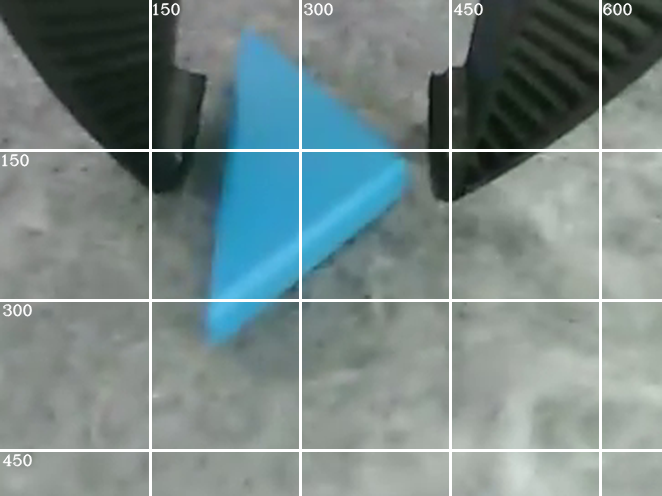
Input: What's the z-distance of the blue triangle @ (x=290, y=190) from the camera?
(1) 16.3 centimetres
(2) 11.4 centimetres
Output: (2) 11.4 centimetres
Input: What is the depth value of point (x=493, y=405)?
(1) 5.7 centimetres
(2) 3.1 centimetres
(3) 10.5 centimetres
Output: (3) 10.5 centimetres
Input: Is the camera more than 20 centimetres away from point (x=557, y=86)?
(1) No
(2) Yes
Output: (1) No
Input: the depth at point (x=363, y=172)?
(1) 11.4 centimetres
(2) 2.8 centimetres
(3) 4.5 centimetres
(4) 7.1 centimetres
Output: (1) 11.4 centimetres
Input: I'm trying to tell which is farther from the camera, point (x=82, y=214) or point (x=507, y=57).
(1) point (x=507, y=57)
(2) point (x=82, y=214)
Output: (2) point (x=82, y=214)
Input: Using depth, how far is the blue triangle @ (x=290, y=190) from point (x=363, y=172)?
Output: 1.0 centimetres
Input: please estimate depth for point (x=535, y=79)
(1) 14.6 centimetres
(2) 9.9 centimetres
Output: (2) 9.9 centimetres
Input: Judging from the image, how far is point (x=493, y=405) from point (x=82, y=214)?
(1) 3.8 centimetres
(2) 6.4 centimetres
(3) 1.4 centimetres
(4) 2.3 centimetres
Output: (2) 6.4 centimetres
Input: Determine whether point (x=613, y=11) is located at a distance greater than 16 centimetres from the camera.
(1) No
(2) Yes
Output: (1) No
